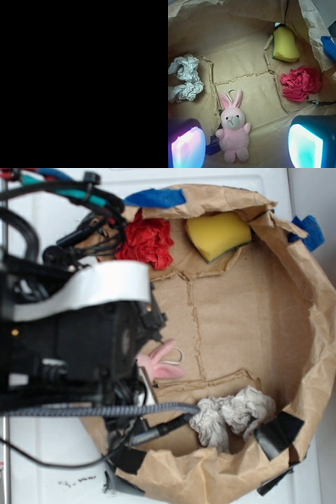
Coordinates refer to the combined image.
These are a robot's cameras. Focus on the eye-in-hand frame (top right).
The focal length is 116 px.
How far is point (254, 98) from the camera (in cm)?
20.2
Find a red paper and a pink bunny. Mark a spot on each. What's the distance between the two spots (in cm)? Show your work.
Red paper: at (301, 83), depth ≈ 17.4 cm
Pink bunny: at (233, 131), depth ≈ 16.4 cm
Difference across the image ≈ 12.3 cm
Depth difference = 17.4 - 16.4 = 1.0 cm
Total distance = √(difference across the image² + depth difference²) = √(12.3² + 1.0²) = 12.3 cm
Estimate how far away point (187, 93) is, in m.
0.168
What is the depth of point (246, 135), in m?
0.172
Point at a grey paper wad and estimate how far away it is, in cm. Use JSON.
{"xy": [184, 78], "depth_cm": 16.6}
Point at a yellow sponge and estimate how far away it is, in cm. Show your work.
Pixel: (285, 45)
Edges: (273, 42), (295, 43)
Span in the image = √((295 - 273)² + (43 - 42)²) = 22 px
Real span ≈ 3.8 cm
Distance from the camera = focal length × real span / span in the image = 116 × 3.8 / 22 = 20.0 cm
